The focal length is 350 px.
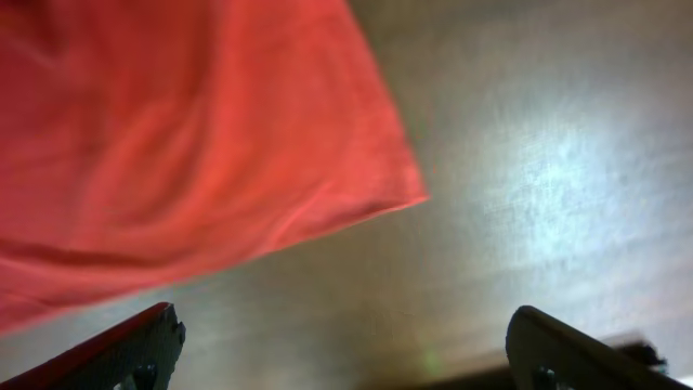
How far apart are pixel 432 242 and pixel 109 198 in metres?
0.245

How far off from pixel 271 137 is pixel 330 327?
0.180 metres

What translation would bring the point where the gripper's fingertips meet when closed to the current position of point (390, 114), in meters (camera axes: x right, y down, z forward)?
(0.031, -0.087, 0.133)

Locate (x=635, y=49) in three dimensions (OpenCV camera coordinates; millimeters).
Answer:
(175, -87, 209)

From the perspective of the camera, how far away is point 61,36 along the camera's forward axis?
0.210 meters

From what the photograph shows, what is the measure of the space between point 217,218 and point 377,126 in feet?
0.451

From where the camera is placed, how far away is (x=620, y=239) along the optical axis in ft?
0.880

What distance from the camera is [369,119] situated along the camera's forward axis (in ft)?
0.754

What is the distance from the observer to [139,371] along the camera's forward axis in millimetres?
78

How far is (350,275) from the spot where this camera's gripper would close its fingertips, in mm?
195

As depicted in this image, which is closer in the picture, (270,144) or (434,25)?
(434,25)

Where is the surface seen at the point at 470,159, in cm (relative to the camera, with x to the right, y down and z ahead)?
(8.7, -2.4, 24.1)

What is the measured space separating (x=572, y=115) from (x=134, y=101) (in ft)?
0.934

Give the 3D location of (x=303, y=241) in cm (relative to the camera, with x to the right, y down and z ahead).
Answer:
(-3.1, 3.6, 27.3)

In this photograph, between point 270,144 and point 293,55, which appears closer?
point 293,55

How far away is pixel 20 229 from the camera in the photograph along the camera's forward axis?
0.893 ft

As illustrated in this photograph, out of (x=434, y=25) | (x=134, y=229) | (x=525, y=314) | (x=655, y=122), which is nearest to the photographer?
(x=525, y=314)

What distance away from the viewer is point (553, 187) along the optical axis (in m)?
0.250

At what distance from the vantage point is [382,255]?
0.278 metres

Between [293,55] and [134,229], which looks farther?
[134,229]

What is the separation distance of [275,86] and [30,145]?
0.586ft

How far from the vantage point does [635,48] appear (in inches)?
8.21

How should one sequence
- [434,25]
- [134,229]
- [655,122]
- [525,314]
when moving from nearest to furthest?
[525,314] → [434,25] → [655,122] → [134,229]

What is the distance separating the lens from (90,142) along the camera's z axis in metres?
0.240

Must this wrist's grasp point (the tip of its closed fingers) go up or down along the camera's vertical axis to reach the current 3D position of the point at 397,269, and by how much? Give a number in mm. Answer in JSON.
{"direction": "down", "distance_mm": 26}

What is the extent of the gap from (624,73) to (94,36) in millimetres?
324

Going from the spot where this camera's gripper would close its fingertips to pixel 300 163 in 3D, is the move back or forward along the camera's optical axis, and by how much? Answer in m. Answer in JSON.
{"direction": "forward", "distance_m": 0.150}
